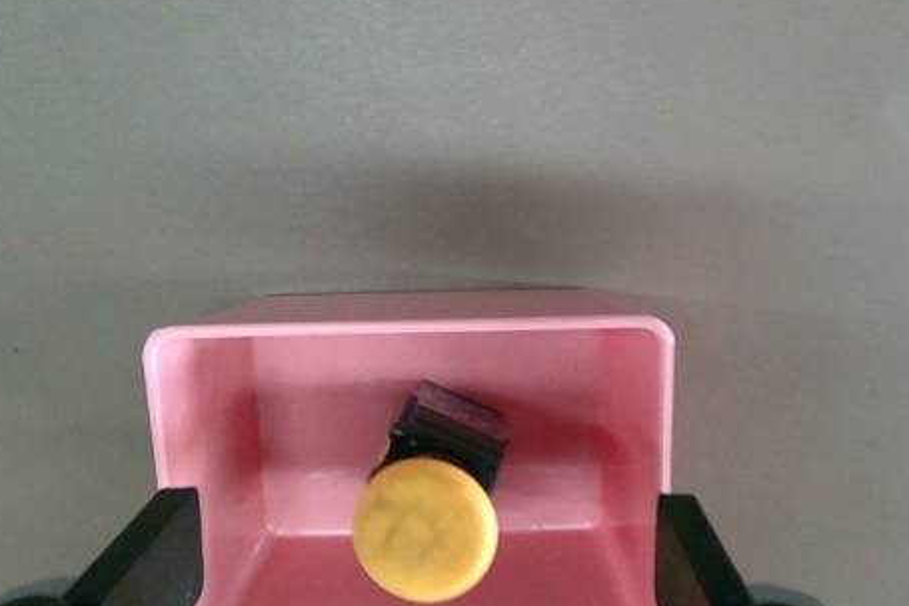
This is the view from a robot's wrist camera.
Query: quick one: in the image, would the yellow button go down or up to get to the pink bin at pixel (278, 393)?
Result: Up.
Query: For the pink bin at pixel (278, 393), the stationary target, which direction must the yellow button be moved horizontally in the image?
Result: Left.
